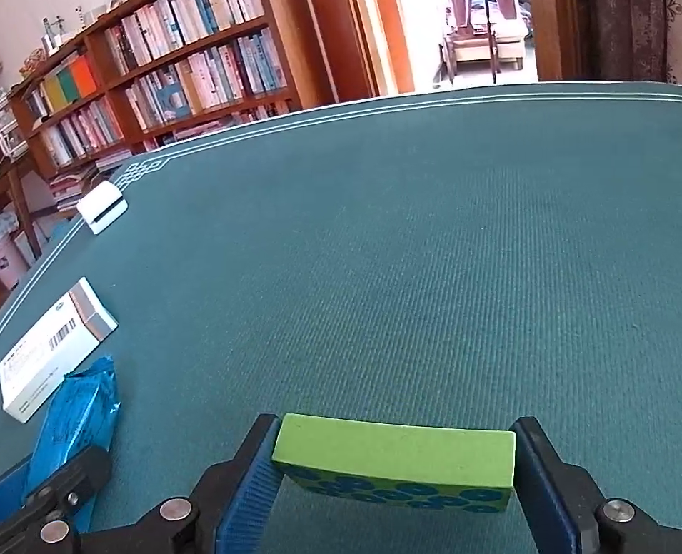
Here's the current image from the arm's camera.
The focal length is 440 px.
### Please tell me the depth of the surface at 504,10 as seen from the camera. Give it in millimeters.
Close to 2123 mm.

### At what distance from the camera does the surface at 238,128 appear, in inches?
19.1 in or so.

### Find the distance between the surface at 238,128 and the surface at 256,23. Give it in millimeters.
Around 915 mm, point to point.

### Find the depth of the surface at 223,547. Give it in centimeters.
Approximately 6.9 cm.

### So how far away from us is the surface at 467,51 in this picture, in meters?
The depth is 2.904 m.

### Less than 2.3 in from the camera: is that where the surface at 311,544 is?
no

